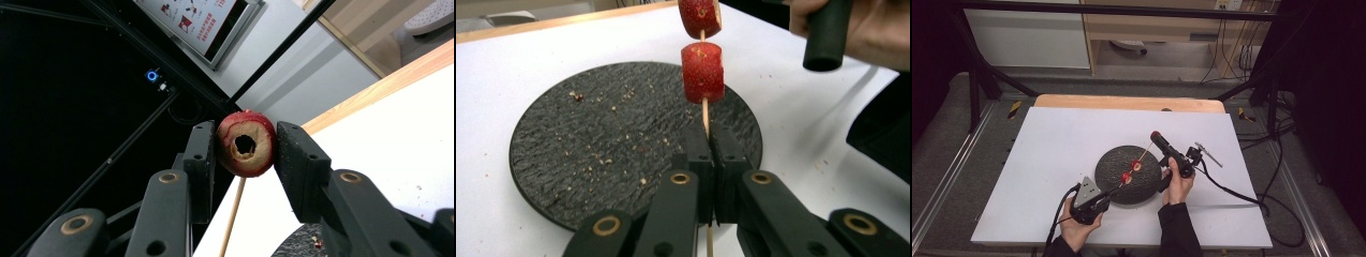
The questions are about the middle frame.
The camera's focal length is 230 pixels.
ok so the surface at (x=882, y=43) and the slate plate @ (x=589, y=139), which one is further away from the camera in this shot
The slate plate @ (x=589, y=139) sits farther back.
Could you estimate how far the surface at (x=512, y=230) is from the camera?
The depth is 15.2cm.
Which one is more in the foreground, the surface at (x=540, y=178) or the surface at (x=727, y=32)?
The surface at (x=540, y=178), by the look of it.
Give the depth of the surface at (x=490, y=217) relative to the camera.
It's about 15.8cm away.
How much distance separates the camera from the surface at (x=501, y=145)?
I'd say 20.2cm.
